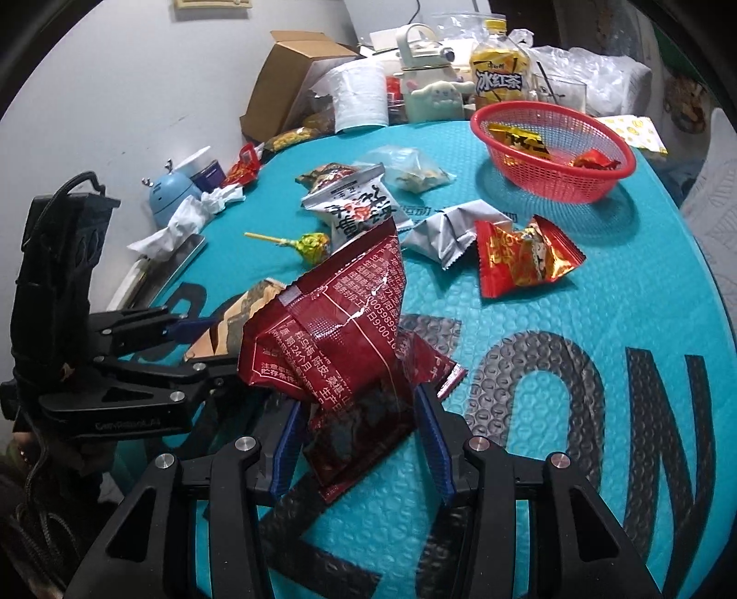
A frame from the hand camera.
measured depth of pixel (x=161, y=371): 111 mm
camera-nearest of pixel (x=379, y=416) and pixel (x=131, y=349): pixel (x=379, y=416)
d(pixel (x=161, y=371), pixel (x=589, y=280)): 269 mm
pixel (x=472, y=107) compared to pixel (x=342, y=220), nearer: pixel (x=342, y=220)
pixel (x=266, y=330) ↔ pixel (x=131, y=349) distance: 131 mm
